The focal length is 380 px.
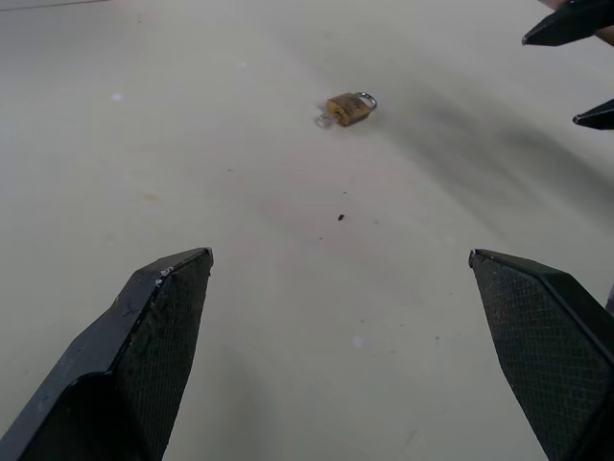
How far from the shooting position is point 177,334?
0.250 ft

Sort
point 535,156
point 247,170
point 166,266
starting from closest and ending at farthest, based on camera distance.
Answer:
point 166,266, point 247,170, point 535,156

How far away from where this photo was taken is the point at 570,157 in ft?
1.003

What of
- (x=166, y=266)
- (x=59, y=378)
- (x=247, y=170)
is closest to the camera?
(x=59, y=378)

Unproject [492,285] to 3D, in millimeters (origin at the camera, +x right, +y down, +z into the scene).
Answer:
(46, 13, 93)

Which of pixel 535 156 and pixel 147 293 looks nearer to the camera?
pixel 147 293

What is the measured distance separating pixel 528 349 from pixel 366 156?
0.179 meters

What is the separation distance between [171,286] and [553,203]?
27.8cm

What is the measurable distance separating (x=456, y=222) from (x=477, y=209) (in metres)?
0.025

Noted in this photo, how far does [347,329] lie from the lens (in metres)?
0.153

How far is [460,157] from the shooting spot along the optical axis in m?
0.270

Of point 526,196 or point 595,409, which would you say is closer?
point 595,409

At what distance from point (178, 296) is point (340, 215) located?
0.434 ft

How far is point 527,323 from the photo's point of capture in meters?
0.076

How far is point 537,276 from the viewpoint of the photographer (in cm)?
7.4

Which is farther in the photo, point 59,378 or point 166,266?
point 166,266

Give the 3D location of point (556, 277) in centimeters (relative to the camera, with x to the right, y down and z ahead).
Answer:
(4.9, 0.9, 7.3)

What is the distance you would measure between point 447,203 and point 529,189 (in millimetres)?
79

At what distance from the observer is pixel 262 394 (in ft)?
0.345

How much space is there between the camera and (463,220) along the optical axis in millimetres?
229

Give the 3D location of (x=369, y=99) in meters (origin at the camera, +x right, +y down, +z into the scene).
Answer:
(0.045, -0.096, 0.272)

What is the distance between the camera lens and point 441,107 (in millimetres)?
302
